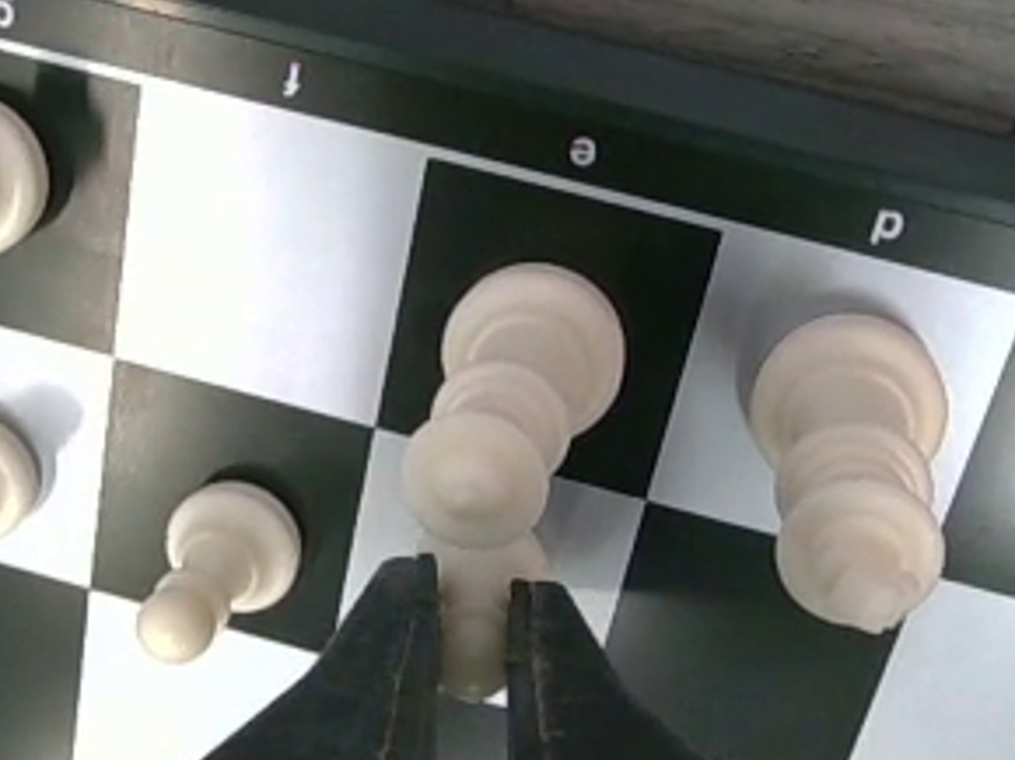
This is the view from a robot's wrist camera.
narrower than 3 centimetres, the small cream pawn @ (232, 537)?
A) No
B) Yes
B)

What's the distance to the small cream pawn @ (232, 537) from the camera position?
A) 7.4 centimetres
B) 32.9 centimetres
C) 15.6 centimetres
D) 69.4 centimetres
C)

